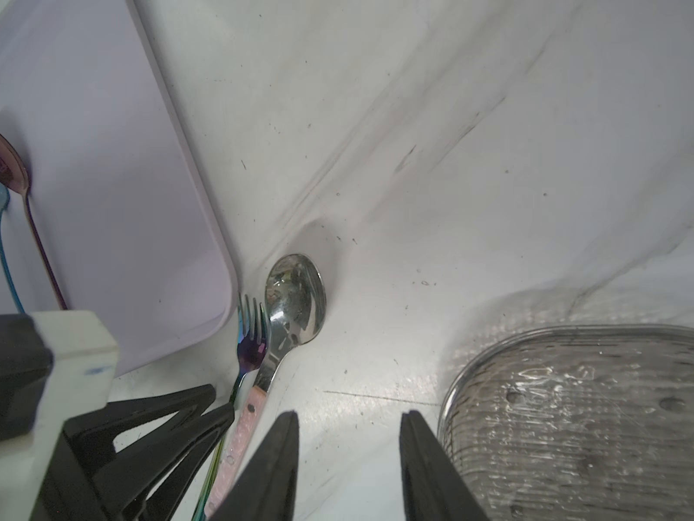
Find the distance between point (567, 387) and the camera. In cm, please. 13.8 centimetres.
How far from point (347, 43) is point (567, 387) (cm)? 19.9 centimetres.
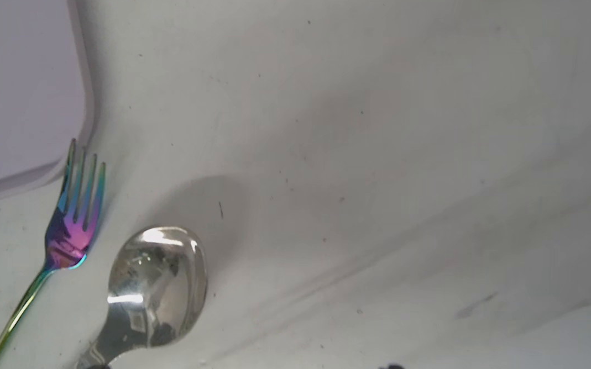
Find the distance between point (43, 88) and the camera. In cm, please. 15.6 centimetres.
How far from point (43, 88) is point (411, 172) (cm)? 16.3 centimetres.
